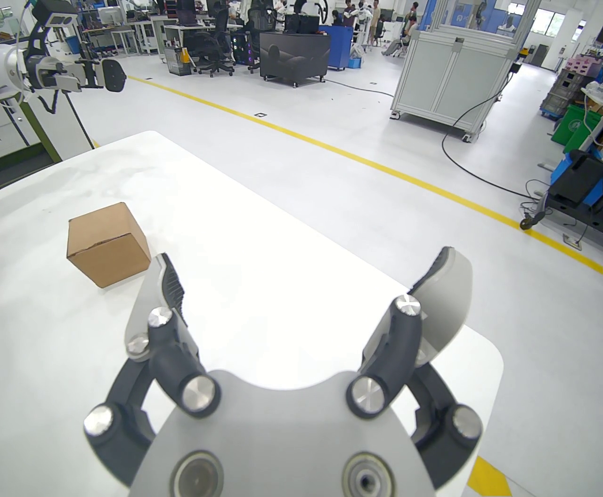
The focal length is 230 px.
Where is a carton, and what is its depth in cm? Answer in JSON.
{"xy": [105, 244], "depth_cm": 29.7}
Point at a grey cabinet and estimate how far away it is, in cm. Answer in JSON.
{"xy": [452, 70], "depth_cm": 209.5}
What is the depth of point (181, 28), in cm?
231.9
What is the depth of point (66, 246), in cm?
38.2
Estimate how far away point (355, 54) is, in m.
3.980
